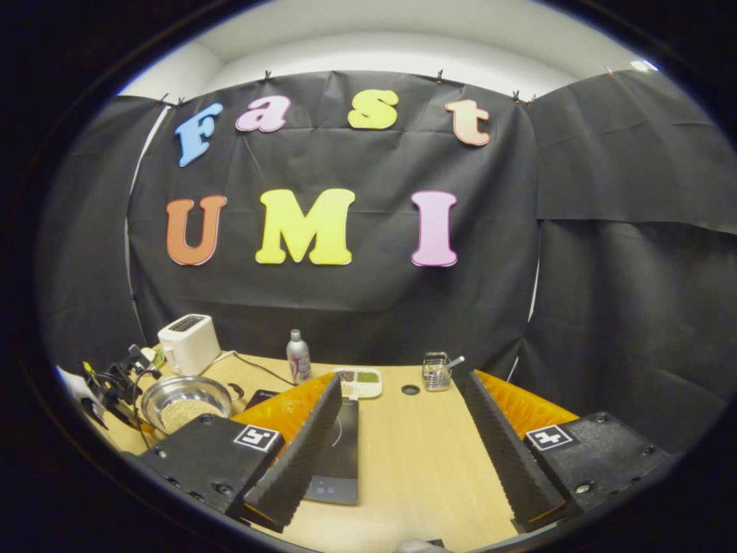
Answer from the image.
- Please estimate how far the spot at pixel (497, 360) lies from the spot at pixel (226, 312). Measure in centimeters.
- 111.0 cm.
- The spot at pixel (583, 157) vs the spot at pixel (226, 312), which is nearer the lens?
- The spot at pixel (583, 157).
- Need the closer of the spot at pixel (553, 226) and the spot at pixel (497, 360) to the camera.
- The spot at pixel (553, 226).
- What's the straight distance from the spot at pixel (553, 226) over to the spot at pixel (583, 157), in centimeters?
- 33.8 cm.
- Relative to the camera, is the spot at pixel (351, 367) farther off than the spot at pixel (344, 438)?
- Yes.
